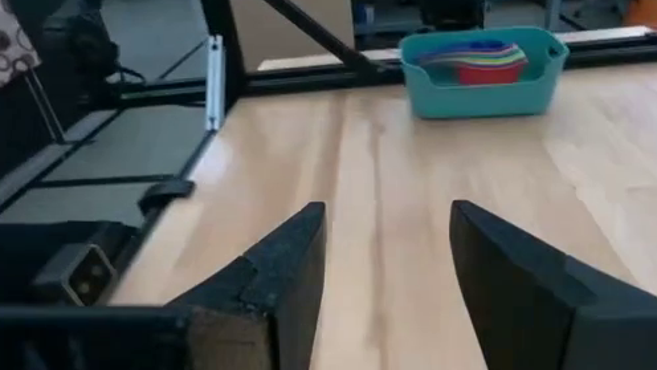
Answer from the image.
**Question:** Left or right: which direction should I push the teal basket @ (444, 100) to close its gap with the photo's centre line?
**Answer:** left

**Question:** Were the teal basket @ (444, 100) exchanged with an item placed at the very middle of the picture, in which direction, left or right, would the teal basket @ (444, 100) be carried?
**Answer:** left

